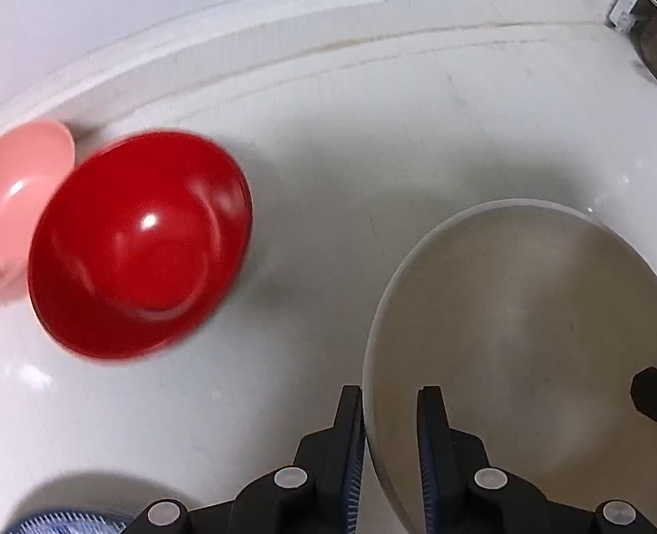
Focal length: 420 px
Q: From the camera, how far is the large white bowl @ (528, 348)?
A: 14.8 cm
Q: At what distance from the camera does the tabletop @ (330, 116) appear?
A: 29.2 cm
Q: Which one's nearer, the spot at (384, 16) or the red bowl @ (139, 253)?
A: The red bowl @ (139, 253)
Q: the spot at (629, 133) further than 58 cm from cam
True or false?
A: False
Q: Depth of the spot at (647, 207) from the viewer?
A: 26.6 cm
